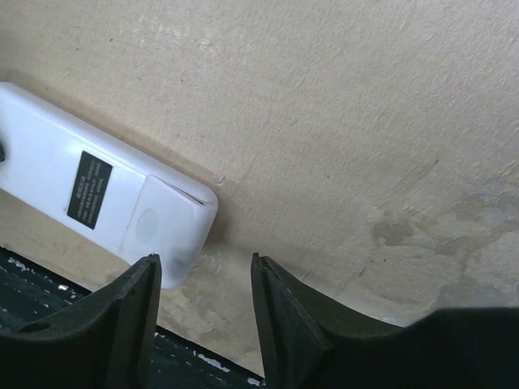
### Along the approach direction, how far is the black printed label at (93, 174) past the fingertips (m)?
The black printed label at (93, 174): 0.041m.

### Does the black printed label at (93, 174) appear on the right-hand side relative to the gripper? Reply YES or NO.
NO.

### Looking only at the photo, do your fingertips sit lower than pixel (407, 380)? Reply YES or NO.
NO.

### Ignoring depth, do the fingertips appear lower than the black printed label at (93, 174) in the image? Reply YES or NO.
YES.

